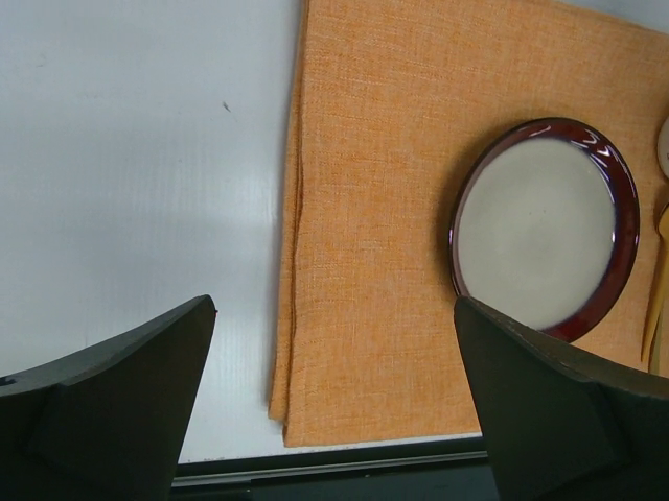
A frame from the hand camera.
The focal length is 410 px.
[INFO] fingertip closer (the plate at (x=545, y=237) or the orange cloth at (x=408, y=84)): The orange cloth
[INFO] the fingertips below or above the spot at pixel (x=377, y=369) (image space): Above
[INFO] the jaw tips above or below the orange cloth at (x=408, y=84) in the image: Below
